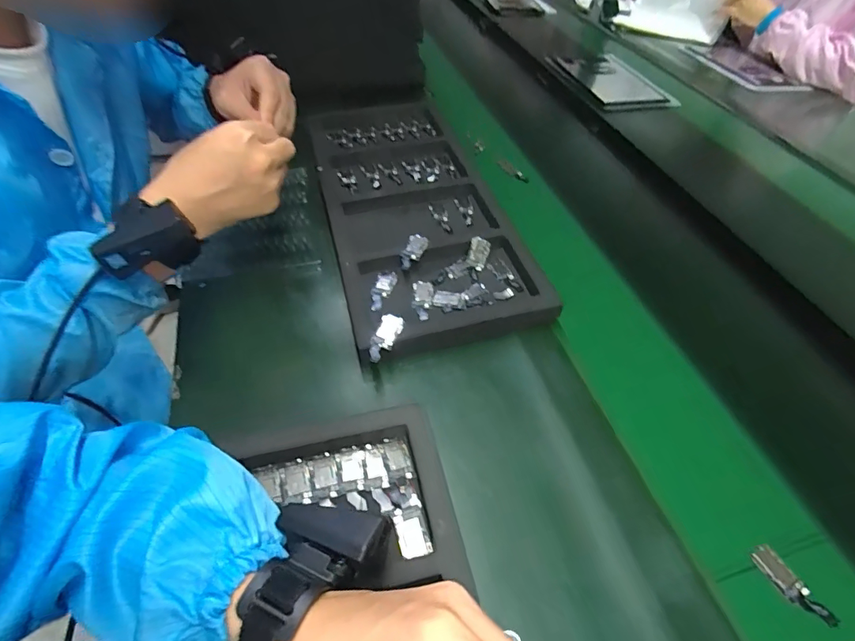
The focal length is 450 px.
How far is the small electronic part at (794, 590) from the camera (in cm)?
34.7
